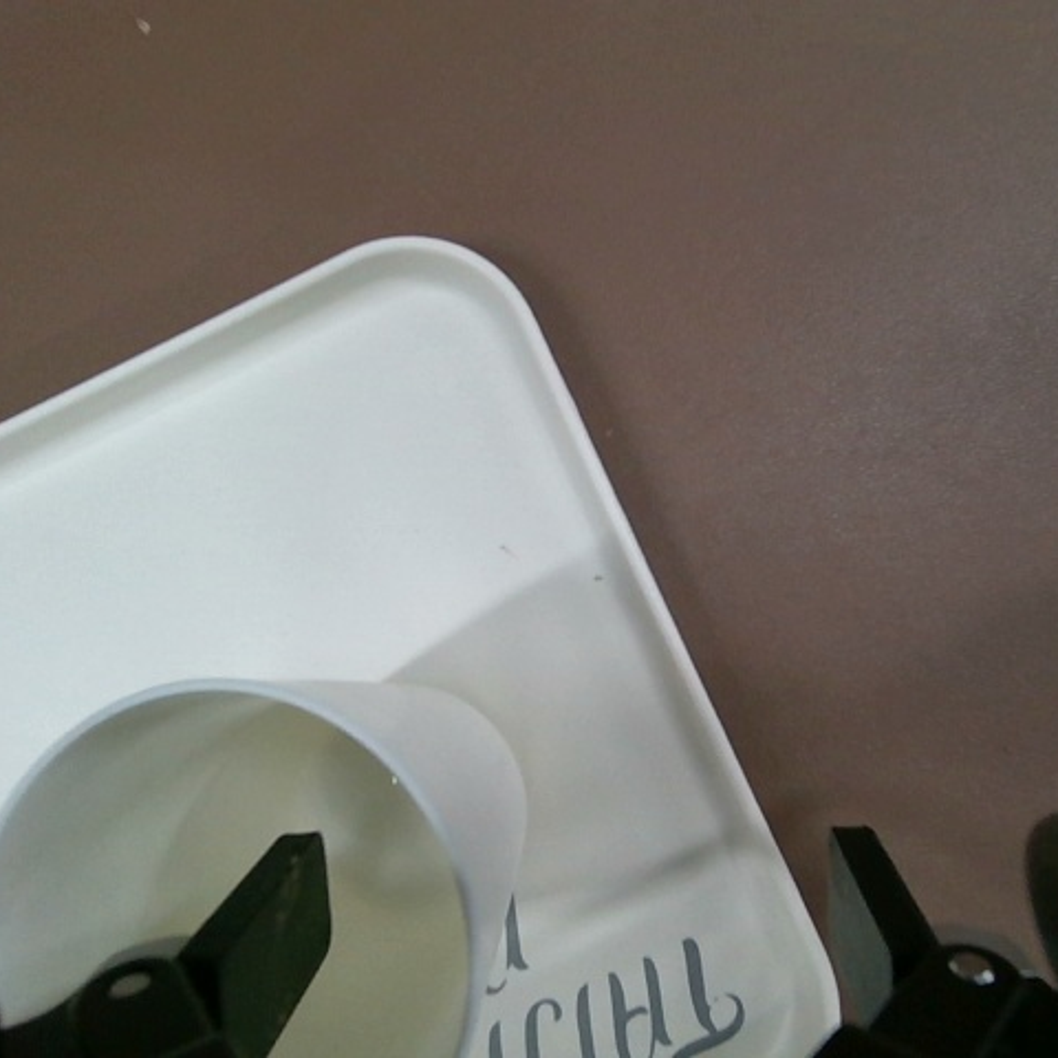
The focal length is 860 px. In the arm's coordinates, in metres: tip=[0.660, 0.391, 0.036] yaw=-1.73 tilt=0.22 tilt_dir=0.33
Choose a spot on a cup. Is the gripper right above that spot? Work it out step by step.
Cup: pixel (126, 836)
Going straight down, the gripper lands at: (602, 798)
Gap right in the image ≈ -0.082 m
Gap up in the image ≈ 0.004 m
Image right, in the arm's axes = (cos(yaw), sin(yaw)) = (cos(-1.73), sin(-1.73)) = (-0.159, -0.987)
Image up, in the arm's axes = (-sin(yaw), cos(yaw)) = (0.987, -0.159)
Move = gap right × image right + gap up × image up = -0.082 × (-0.159, -0.987) + 0.004 × (0.987, -0.159) = (0.017, 0.080) m
Goal = tip + move = (0.660, 0.391) + (0.017, 0.080) = (0.677, 0.471) m
Length of the move = √(0.017² + 0.080²) = 0.082 m
Lined up (within 0.02 m)? 0.082 ≥ 0.02, so no
